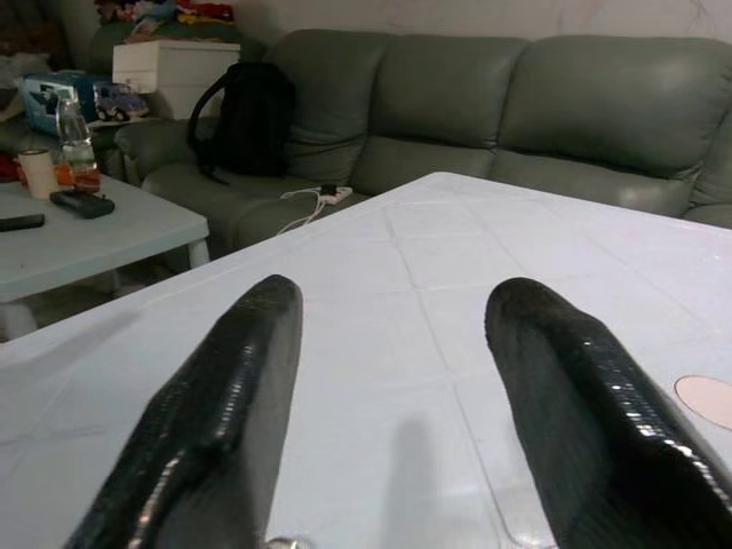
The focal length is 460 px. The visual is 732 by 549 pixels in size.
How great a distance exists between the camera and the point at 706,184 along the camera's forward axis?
1.04 m

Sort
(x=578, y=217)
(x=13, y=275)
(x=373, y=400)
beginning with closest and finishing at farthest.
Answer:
(x=373, y=400)
(x=578, y=217)
(x=13, y=275)

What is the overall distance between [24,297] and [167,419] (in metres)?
1.08

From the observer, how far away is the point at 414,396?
0.27 meters

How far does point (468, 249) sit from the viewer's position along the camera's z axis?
1.543ft

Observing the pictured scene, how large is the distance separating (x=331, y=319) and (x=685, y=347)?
0.837 ft

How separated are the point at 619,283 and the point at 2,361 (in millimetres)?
473

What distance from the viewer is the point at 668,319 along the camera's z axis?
14.35 inches

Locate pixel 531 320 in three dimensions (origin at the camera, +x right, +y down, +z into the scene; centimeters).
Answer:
(2.9, 0.9, 8.1)

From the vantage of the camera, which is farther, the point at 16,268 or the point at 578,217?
the point at 16,268

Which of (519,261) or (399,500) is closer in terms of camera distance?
(399,500)

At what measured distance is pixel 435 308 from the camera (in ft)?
1.19

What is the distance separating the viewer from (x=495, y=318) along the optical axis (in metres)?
0.10

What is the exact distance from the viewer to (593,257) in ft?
1.53

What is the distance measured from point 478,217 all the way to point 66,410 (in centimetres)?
45.3

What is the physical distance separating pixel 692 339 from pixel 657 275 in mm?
113

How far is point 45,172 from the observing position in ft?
4.03

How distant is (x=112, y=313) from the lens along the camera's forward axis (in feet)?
1.09

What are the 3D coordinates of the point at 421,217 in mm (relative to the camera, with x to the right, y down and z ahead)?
(65, -59, 552)

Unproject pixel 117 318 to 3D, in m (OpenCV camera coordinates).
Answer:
(-0.178, 0.036, 0.329)

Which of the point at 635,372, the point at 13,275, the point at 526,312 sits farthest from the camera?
the point at 13,275

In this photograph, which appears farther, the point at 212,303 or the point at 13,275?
the point at 13,275

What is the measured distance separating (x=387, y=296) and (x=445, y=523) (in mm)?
197
